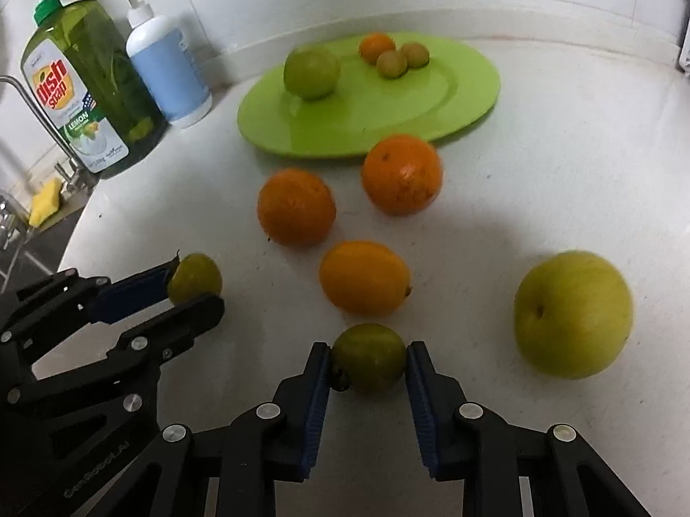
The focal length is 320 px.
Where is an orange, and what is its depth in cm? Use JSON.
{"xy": [295, 204], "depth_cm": 14.7}
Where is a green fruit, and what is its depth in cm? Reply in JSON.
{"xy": [574, 305], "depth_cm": 8.9}
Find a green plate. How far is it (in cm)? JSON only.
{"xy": [441, 97], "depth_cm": 21.9}
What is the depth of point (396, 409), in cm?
12.2
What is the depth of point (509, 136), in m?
0.20
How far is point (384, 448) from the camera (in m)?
0.11
